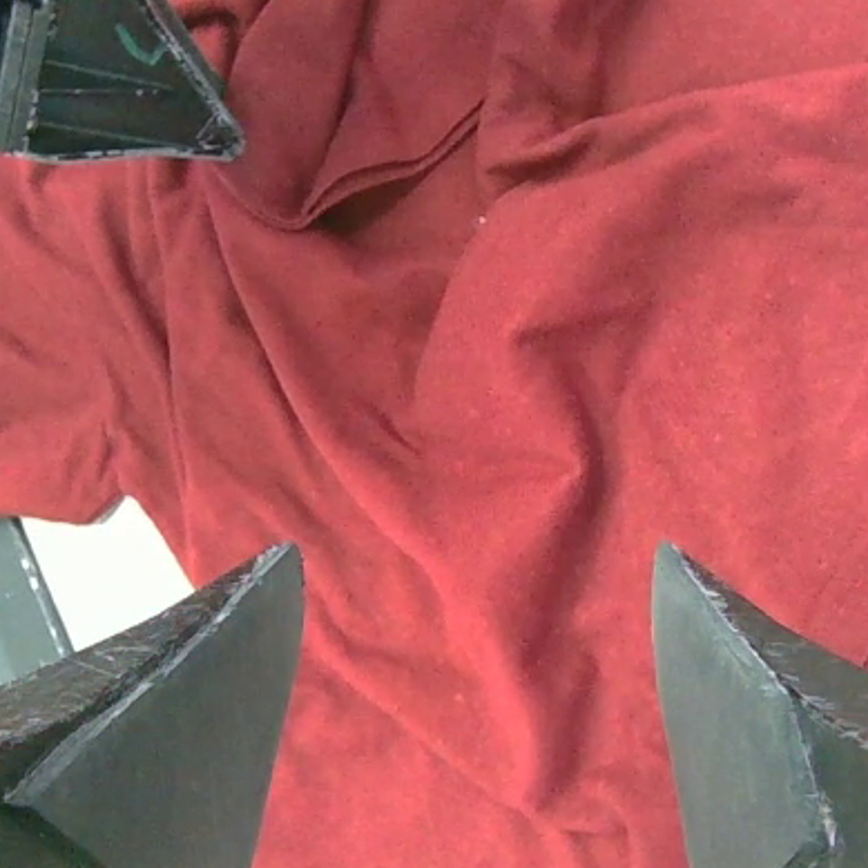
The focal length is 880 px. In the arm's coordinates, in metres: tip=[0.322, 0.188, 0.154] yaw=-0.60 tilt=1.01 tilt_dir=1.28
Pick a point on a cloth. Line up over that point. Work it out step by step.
Cloth: pixel (710, 264)
Going straight down, the gripper lands at: (694, 544)
Offset right in the picture: about 0.008 m
Offset up in the picture: about 0.088 m
Picture right, in the arm's axes = (cos(yaw), sin(yaw)) = (cos(-0.60), sin(-0.60)) = (0.825, -0.565)
Picture up, in the arm's axes = (-sin(yaw), cos(yaw)) = (0.565, 0.825)
Move = offset right * picture right + offset up * picture up = 0.008 * (0.825, -0.565) + 0.088 * (0.565, 0.825) = (0.056, 0.068) m
Target = tip + move = (0.322, 0.188) + (0.056, 0.068) = (0.378, 0.256) m
Distance to move = sqrt(0.056^2 + 0.068^2) = 0.088 m
Already lined up (within 0.02 m)? 0.088 >= 0.02, so no
